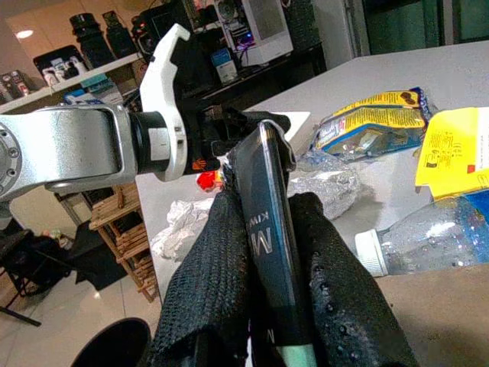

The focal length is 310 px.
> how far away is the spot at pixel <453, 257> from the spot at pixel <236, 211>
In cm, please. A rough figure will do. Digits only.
15
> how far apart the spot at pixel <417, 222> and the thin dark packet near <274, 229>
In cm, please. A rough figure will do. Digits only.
17
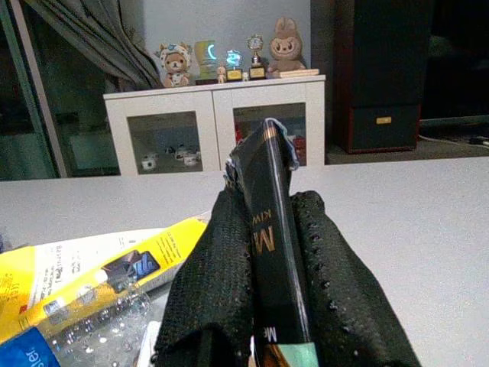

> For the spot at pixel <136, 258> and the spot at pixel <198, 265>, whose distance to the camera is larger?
spot at pixel <136, 258>
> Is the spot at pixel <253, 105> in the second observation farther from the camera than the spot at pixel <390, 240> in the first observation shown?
yes
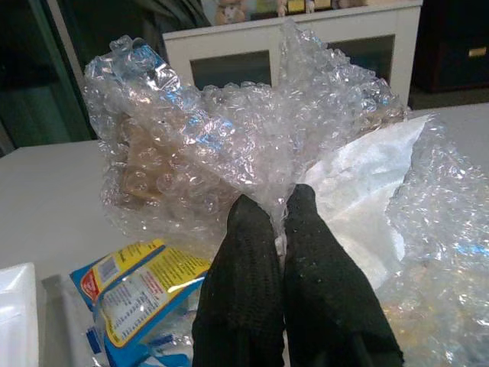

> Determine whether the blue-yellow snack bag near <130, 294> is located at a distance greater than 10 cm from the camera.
yes
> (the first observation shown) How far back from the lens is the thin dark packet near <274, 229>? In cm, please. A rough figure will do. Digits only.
6
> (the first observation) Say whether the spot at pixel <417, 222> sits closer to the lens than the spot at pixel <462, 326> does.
no
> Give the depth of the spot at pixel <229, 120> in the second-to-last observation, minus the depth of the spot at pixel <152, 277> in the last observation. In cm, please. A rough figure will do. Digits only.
82
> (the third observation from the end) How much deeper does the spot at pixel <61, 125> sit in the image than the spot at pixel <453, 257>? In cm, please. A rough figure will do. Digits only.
3
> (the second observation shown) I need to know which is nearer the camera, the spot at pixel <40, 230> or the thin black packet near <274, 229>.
thin black packet near <274, 229>
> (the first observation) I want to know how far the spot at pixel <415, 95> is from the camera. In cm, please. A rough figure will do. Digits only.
37
